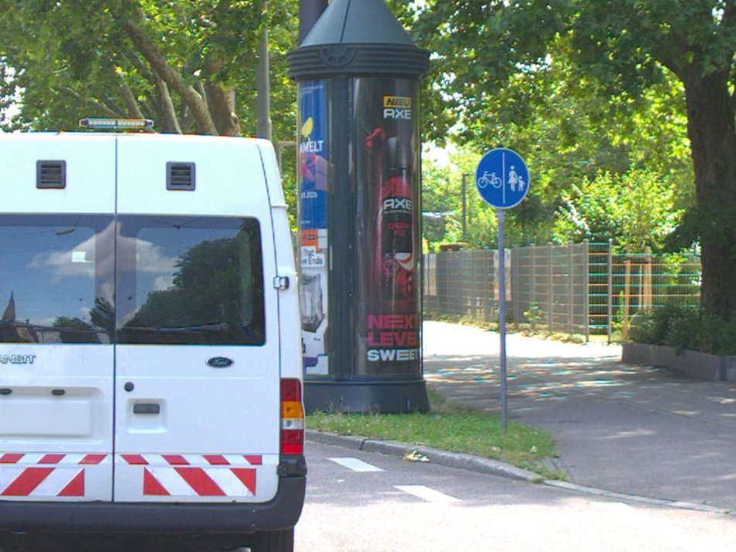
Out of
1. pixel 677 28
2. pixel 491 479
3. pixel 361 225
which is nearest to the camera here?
pixel 491 479

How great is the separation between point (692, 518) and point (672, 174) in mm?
36092

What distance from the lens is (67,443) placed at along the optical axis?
495 inches

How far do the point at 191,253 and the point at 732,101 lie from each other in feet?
84.4

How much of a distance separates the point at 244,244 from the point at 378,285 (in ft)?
52.0

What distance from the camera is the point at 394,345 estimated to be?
31.1 m

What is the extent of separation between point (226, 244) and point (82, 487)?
9.67 feet

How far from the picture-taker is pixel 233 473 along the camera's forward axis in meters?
12.6

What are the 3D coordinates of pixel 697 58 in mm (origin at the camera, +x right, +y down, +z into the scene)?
(5047, -3314, 41151)

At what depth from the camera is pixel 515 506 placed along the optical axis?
1990 centimetres

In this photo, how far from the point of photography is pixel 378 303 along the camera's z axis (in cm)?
3111

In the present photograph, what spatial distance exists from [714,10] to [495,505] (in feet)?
49.0

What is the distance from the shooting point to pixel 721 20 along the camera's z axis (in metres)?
33.5

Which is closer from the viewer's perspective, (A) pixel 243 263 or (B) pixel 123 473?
(B) pixel 123 473

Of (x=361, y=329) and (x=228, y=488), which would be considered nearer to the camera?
(x=228, y=488)

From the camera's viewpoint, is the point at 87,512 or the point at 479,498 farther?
the point at 479,498

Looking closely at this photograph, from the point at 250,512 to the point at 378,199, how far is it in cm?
1849

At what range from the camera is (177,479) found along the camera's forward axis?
12592 millimetres

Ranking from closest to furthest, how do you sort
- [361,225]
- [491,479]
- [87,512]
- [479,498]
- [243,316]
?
1. [87,512]
2. [243,316]
3. [479,498]
4. [491,479]
5. [361,225]

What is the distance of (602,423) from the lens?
29.4 meters

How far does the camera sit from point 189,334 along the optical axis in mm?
15179

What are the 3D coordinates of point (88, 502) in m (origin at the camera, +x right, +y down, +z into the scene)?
(-1.32, 1.06, 12.49)

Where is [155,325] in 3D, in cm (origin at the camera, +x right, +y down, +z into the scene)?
(-121, 28, 1511)
